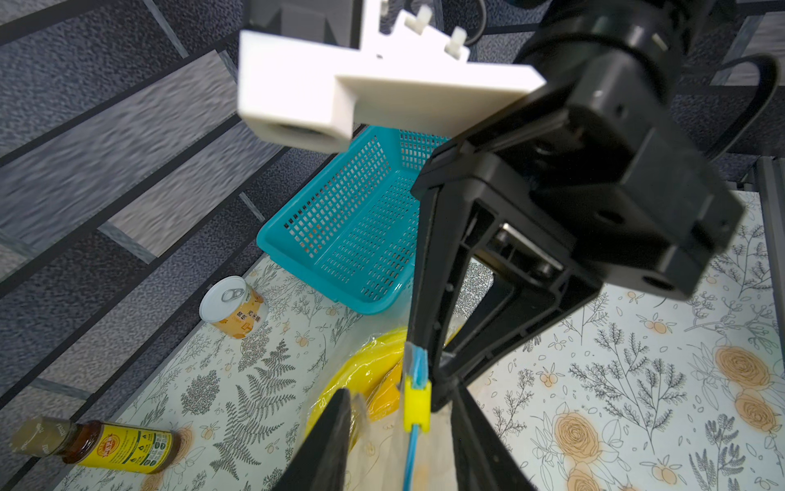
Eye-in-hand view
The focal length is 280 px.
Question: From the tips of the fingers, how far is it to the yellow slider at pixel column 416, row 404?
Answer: Approximately 0.7 cm

